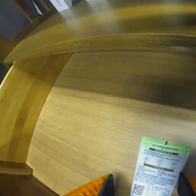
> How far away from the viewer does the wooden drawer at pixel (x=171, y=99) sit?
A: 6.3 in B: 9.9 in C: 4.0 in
A
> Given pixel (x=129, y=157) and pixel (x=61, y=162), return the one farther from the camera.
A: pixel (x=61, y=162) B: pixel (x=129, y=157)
A
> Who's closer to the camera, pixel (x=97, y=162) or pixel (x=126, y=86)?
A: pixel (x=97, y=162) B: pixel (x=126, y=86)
A
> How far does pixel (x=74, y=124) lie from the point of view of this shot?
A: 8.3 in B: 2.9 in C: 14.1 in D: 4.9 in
A
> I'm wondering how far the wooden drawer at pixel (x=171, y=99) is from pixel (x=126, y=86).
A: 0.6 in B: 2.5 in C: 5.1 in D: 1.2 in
B
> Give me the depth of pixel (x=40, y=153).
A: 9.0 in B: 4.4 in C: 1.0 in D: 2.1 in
A
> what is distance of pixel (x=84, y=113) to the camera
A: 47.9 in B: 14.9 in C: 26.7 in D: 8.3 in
D
